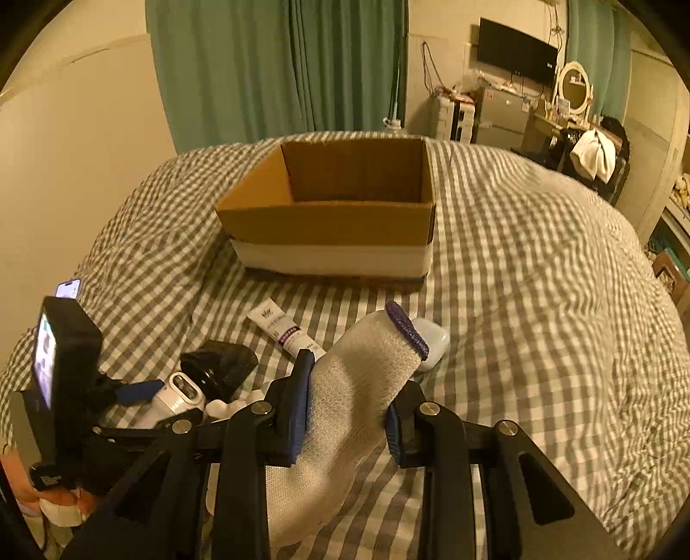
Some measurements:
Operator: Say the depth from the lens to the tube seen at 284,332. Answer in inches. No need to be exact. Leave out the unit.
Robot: 10
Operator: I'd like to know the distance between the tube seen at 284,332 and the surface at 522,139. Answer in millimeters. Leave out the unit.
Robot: 2224
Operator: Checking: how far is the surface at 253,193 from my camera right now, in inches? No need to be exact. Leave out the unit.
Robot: 12
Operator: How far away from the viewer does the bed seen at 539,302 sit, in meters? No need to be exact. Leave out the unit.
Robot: 0.21
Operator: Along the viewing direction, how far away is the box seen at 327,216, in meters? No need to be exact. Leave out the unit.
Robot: 0.22
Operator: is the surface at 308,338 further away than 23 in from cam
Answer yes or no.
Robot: No.
